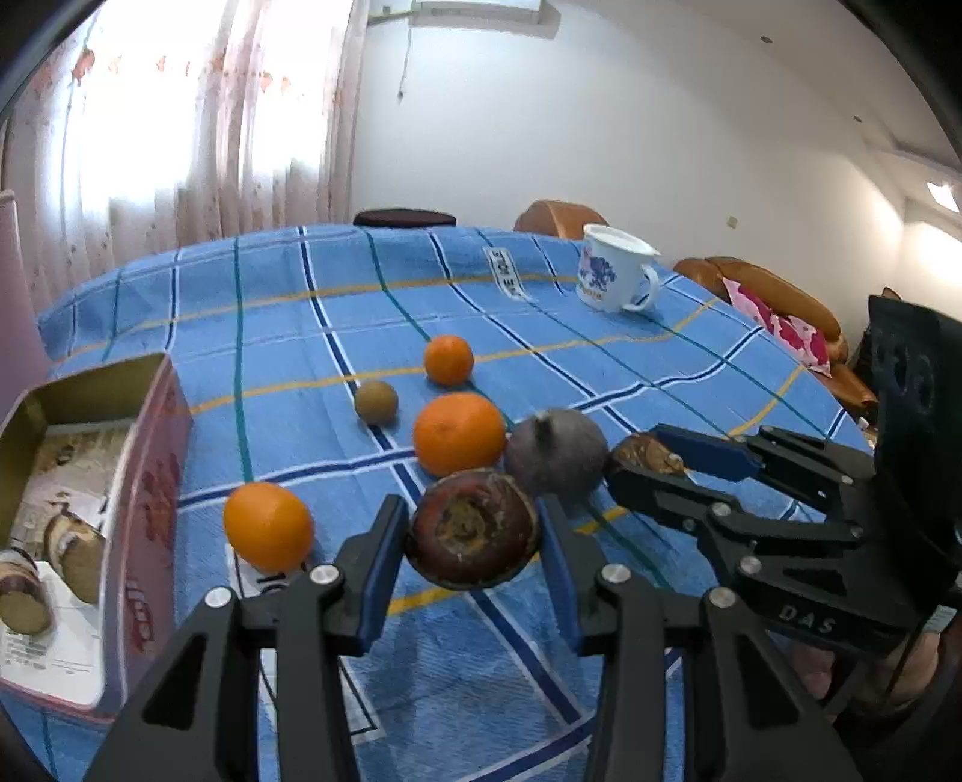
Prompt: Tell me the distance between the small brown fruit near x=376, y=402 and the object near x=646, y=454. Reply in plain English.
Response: Roughly 6 inches.

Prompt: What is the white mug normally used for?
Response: Holding drinks

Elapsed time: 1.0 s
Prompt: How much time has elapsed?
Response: 1.0 s

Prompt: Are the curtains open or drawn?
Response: Drawn

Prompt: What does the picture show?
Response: Two black grippers hold brown round items over a table with a blue checked cloth, with orange fruits, a grey-purple round object, a white mug and an open tin around them.

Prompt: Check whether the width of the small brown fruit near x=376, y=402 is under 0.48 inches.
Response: no

